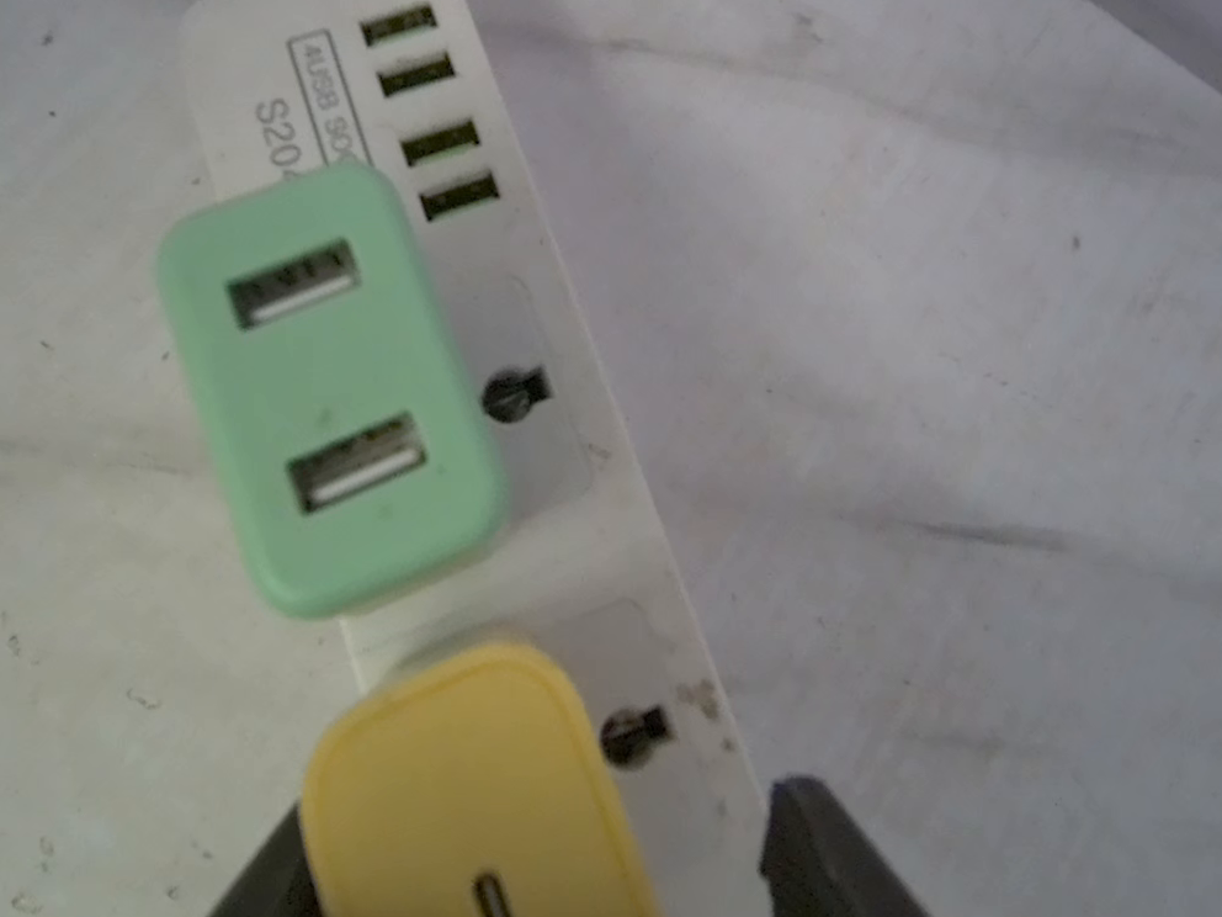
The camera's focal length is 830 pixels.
Q1. Work out how far the yellow plug at (499, 864) is from the camera's viewpoint. In m, please. Just the number.
A1. 0.077

Q2. Work out how far the green plug at (327, 390) is from the camera's viewpoint. In m, please. Just the number.
A2. 0.082

Q3. Width of the green plug at (327, 390) please. In m, please. Just the number.
A3. 0.025

Q4. From the image, estimate how long the green plug at (327, 390) really is. In m, please. Just the number.
A4. 0.041

